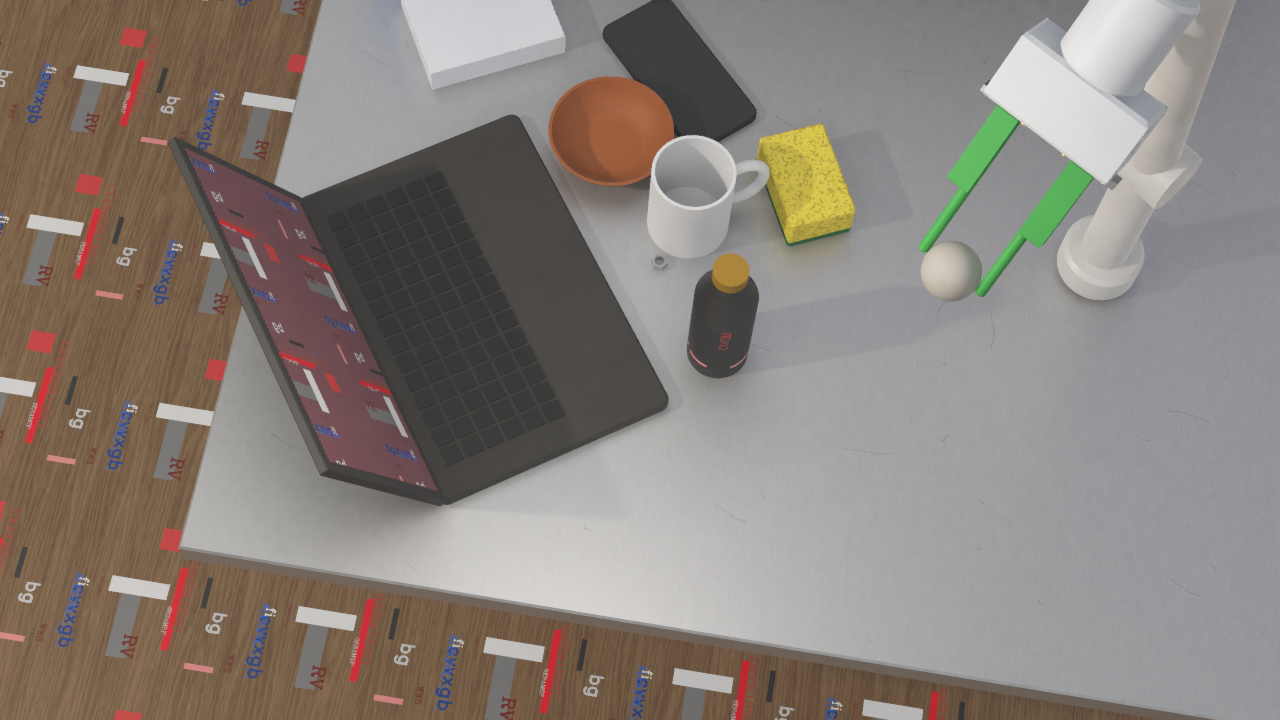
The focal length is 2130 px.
sensor-to-ball near (951, 271) distance ... 148 cm
straight-line distance the phone near (679, 70) to point (398, 377) ... 40 cm
farther target (the mug near (696, 184), point (23, 629)) ... Point (23, 629)
est. distance the bottle near (722, 318) to the ball near (951, 271) ... 32 cm
real distance point (1090, 290) to the mug near (696, 184) ... 36 cm
the bottle near (722, 318) z-depth ... 176 cm
